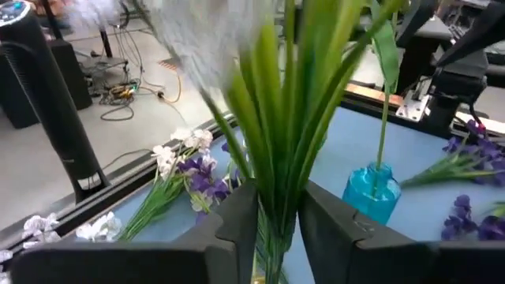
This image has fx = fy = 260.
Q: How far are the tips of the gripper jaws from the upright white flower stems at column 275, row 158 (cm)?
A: 1.7
